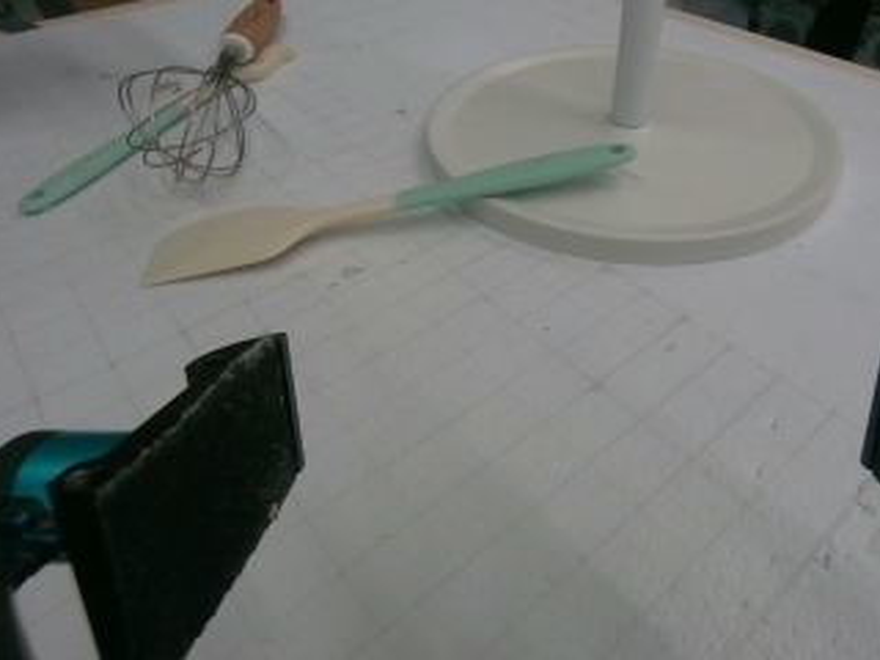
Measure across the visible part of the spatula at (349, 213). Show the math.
Physical size ≈ 20.7 cm
Edges: (149, 258), (633, 151)
Size in the image = √((633 - 149)² + (258 - 151)²) = 496 px
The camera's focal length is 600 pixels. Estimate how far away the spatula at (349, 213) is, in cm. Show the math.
Depth = focal length × physical size / size in the image = 600 × 20.7 / 496 = 25.0 cm
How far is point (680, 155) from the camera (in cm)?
27.9
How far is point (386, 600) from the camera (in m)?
0.149
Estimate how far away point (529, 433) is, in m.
0.184
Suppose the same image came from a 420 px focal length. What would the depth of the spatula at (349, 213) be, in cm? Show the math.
Depth = focal length × physical size / size in the image = 420 × 20.7 / 496 = 17.5 cm
